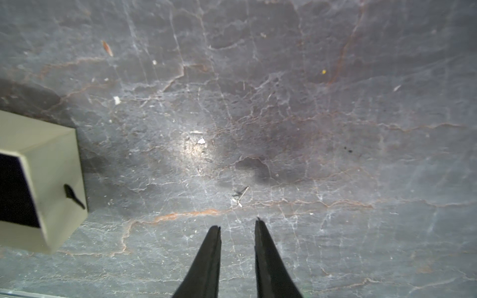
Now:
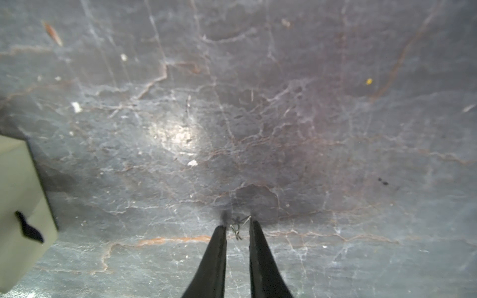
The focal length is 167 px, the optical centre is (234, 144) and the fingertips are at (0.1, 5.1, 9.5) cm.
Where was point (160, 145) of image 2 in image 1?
[177, 127]
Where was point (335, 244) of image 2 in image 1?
[319, 211]
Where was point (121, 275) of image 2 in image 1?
[137, 256]
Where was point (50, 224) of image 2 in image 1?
[84, 201]
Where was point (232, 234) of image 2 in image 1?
[234, 206]
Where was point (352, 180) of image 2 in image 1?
[325, 150]
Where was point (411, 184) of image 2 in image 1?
[370, 151]
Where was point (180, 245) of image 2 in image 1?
[190, 220]
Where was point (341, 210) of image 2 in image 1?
[320, 177]
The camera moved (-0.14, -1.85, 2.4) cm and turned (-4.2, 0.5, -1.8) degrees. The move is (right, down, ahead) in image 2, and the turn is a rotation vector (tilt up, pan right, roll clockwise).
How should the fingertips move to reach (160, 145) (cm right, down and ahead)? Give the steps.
Same point in image 1: (177, 127)
Lens distortion: small
Without the rotation = (177, 127) rotated by (4.2, -0.5, 1.8) degrees = (176, 113)
Shift in y = 113 - 145 = -32 px
Pixels from centre = 113 - 144 = -31 px
Depth = (focal length * move down - pixels from centre * move ahead) / shift = (167 * (-1.85) - (-31) * 2.4) / (-32) = (-308.95 - (-74.4)) / (-32) = -234.55 / (-32) = 7.3 cm
Right of the camera = (x - centre x) * depth / focal length = (160 - 234) * 7.3 / 167 = -3.2 cm
Down from the camera = (y - centre y) * depth / focal length = (145 - 144) * 7.3 / 167 = 0.0 cm
From the fingertips = (right, down, depth) - fingertips = (-3.2, 0.0, 7.3) - (0.1, 5.1, 9.5) = (-3.3, -5.1, -2.2) cm
If I closed now, would that point be between the fingertips? no
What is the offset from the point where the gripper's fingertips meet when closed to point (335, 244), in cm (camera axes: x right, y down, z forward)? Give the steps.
Same point in image 1: (319, 211)
Lens distortion: small
Without the rotation = (319, 211) rotated by (4.2, -0.5, 1.8) degrees = (313, 199)
Shift in y = 199 - 244 = -45 px
Pixels from centre = 199 - 144 = 55 px
Depth = (focal length * move down - pixels from centre * move ahead) / shift = (167 * (-1.85) - 55 * 2.4) / (-45) = (-308.95 - 132) / (-45) = -440.95 / (-45) = 9.8 cm
Right of the camera: about 5.9 cm
Down from the camera: about 5.5 cm
From the fingertips = (right, down, depth) - fingertips = (5.9, 5.5, 9.8) - (0.1, 5.1, 9.5) = (5.8, 0.4, 0.3) cm
If I closed now, would that point be between the fingertips? no
